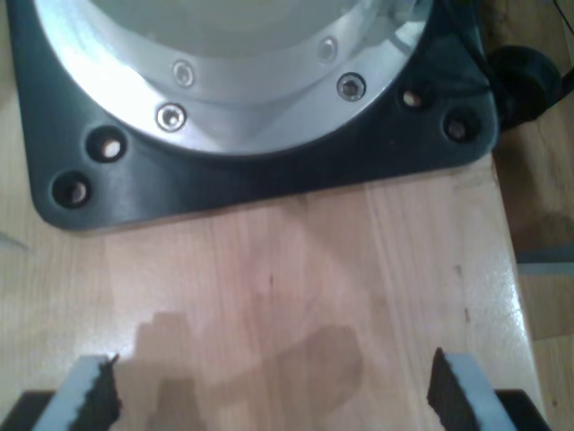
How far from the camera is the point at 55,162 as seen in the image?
0.556 feet

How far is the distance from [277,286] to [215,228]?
27mm

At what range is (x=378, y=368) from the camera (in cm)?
17.4

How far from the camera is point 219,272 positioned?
6.85 inches

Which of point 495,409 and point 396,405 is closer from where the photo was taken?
point 495,409

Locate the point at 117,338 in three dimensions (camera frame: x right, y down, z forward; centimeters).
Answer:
(-5.3, 3.7, 17.1)

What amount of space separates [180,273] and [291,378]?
4.8 cm

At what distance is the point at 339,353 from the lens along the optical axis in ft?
0.57

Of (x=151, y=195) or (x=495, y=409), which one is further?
(x=151, y=195)

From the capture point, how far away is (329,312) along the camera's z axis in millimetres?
174

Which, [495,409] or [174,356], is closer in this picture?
[495,409]

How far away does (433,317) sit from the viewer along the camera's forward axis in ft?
0.58

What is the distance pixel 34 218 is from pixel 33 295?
2.4 cm

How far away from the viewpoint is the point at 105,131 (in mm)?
169

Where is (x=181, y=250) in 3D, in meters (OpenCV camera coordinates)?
(-0.034, 0.010, 0.174)

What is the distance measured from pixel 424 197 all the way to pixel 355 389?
0.07 metres

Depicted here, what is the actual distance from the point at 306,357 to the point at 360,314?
0.02m

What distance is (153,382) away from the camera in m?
0.17

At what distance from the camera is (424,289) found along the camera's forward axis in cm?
17.6

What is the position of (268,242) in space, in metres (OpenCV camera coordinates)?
(-0.006, 0.007, 0.175)

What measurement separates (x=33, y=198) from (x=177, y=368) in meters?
0.07
